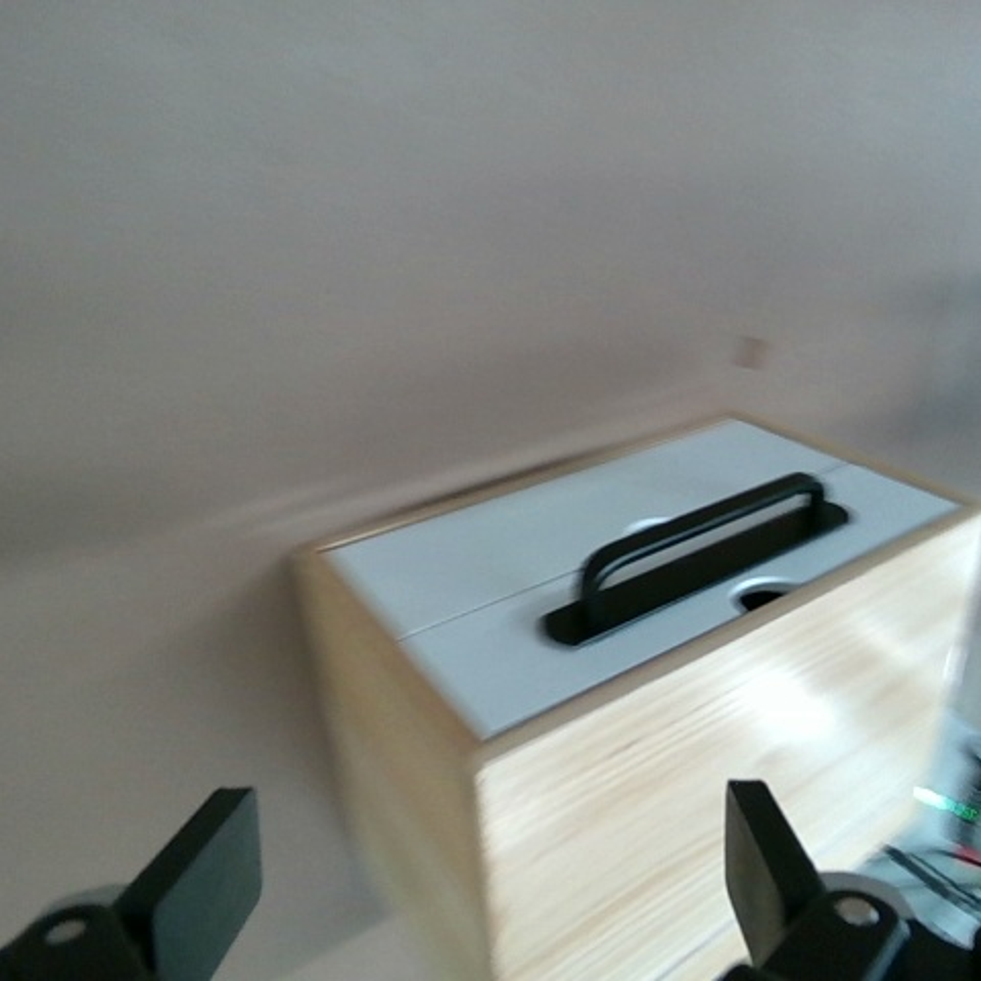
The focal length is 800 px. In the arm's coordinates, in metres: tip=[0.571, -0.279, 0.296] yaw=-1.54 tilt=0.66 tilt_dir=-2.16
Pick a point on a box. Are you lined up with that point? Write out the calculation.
Box: at (532, 777)
Spot straight below the gripper: (207, 413)
Error right in the image: about 0.057 m
Error up in the image: about -0.097 m
Image right, in the arm's axes = (cos(yaw), sin(yaw)) = (cos(-1.54), sin(-1.54)) = (0.031, -1.000)
Image up, in the arm's axes = (-sin(yaw), cos(yaw)) = (1.000, 0.031)
Move = error right * image right + error up * image up = 0.057 * (0.031, -1.000) + (-0.097) * (1.000, 0.031) = (-0.095, -0.060) m
New position = tip + move = (0.571, -0.279) + (-0.095, -0.060) = (0.476, -0.339) m
Distance to move = sqrt((-0.095)^2 + (-0.060)^2) = 0.112 m
Lined up (within 0.02 m)? 0.112 >= 0.02, so no
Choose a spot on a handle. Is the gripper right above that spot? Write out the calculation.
Handle: at (665, 536)
Spot straight below the gripper: (207, 413)
Error right in the image: about 0.165 m
Error up in the image: about -0.050 m
Image right, in the arm's axes = (cos(yaw), sin(yaw)) = (cos(-1.54), sin(-1.54)) = (0.031, -1.000)
Image up, in the arm's axes = (-sin(yaw), cos(yaw)) = (1.000, 0.031)
Move = error right * image right + error up * image up = 0.165 * (0.031, -1.000) + (-0.050) * (1.000, 0.031) = (-0.045, -0.167) m
New position = tip + move = (0.571, -0.279) + (-0.045, -0.167) = (0.526, -0.446) m
Distance to move = sqrt((-0.045)^2 + (-0.167)^2) = 0.173 m
Lined up (within 0.02 m)? 0.173 >= 0.02, so no
